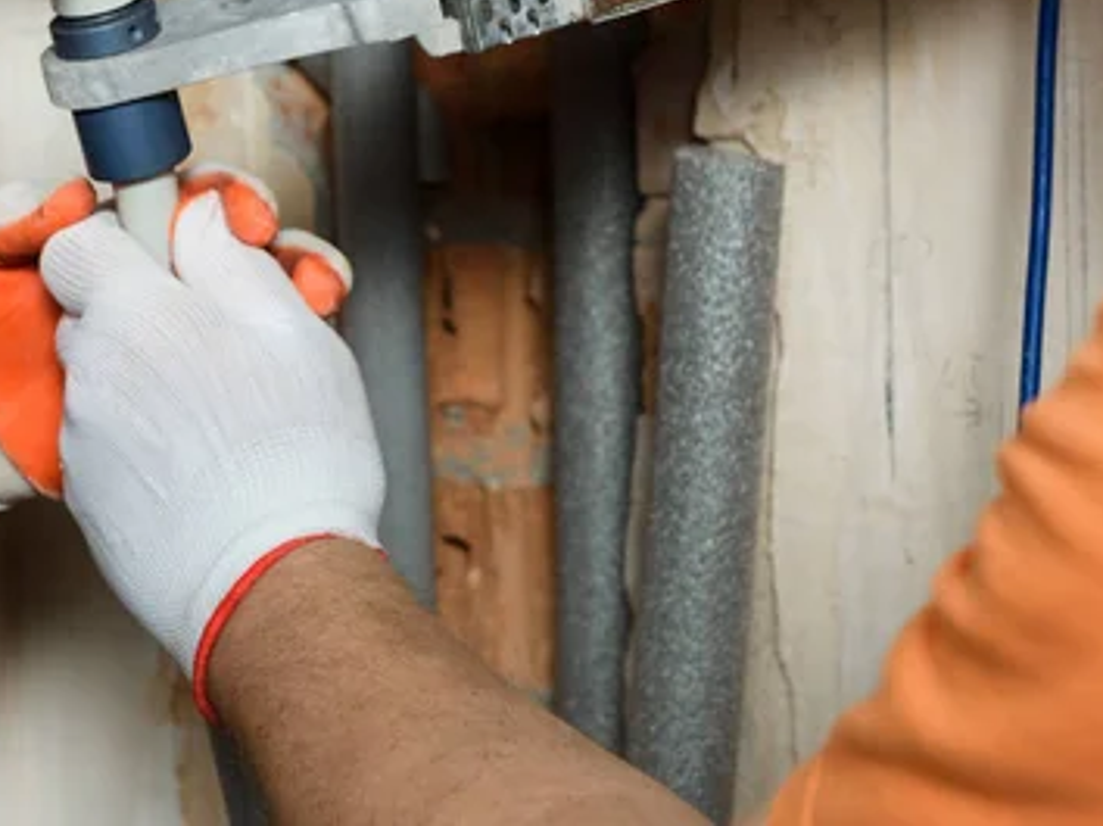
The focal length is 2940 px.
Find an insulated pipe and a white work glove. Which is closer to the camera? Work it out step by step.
Insulated pipe: at (384, 263), depth ≈ 110.7 cm
White work glove: at (204, 419), depth ≈ 92.6 cm
Compare the depths: 92.6 < 110.7
Closer to the camera: white work glove
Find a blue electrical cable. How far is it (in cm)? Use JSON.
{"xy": [1042, 132], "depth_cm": 97.1}
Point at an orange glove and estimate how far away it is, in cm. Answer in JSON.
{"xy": [1, 341], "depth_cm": 100.8}
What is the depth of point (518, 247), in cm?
115.2
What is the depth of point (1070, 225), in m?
0.991
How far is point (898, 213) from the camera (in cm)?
103.1
